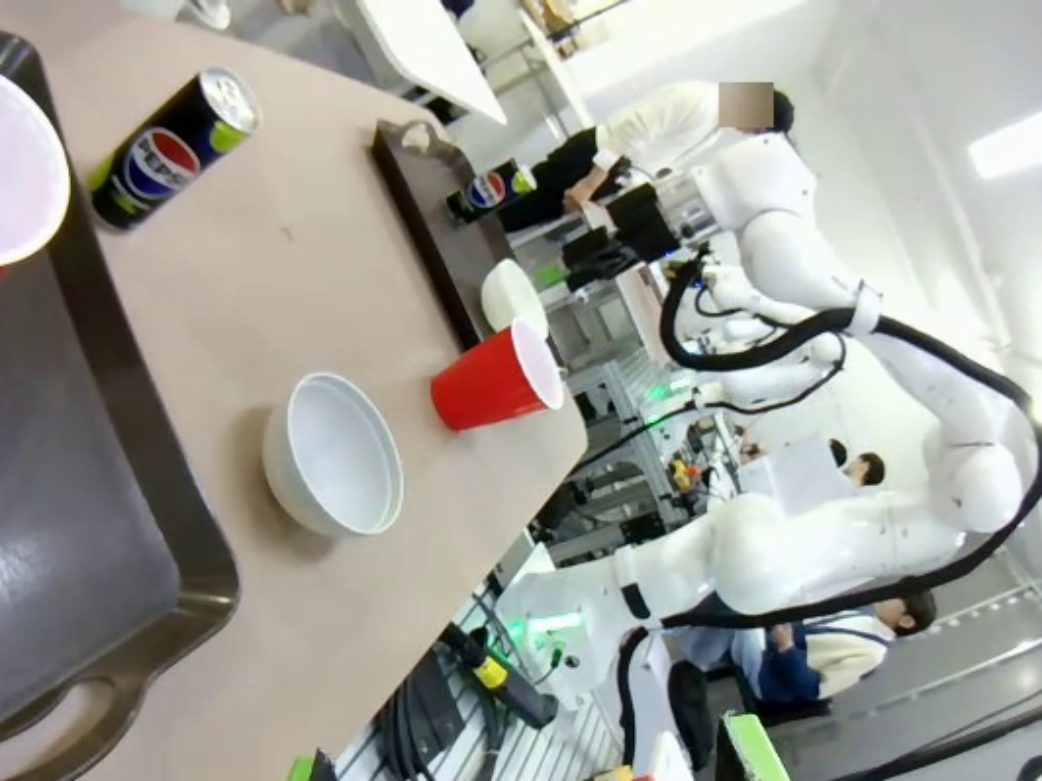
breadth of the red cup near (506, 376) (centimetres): 7.6
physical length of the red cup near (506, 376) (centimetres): 13.0
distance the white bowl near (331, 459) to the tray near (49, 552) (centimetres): 23.6
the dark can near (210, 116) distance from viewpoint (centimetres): 33.1
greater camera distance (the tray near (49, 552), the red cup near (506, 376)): red cup
